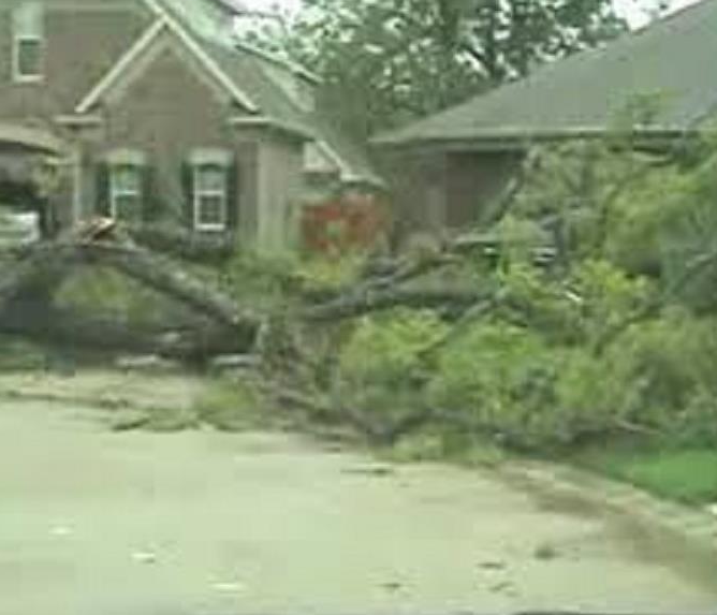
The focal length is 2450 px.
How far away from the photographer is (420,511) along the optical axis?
16.0 m

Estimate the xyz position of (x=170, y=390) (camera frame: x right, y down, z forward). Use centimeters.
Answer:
(-196, 86, 2551)

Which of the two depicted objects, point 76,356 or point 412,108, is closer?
point 76,356

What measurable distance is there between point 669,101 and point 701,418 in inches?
513

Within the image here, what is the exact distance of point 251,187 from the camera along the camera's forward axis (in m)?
47.1

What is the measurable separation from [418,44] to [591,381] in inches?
1854

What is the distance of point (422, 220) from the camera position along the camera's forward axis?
1898 inches

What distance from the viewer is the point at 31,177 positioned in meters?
48.7

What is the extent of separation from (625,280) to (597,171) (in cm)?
224

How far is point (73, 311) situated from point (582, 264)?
30.1ft

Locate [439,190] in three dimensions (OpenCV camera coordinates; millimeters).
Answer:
(1202, -1736, 36406)

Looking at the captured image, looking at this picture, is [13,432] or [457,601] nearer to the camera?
[457,601]

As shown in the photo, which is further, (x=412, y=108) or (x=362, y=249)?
(x=412, y=108)

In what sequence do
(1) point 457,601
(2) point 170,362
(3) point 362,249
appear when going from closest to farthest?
(1) point 457,601, (2) point 170,362, (3) point 362,249

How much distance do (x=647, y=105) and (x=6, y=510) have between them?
796cm

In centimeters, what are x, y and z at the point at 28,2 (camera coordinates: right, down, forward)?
(-656, -606, 4877)

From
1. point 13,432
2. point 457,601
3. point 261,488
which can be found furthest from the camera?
point 13,432

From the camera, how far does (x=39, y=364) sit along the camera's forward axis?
28.7m

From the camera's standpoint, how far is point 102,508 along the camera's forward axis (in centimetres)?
1603

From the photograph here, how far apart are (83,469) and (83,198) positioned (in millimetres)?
29462

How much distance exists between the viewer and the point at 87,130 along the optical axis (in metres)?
47.4

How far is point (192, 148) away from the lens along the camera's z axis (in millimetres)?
47118

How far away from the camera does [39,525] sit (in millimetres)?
15007
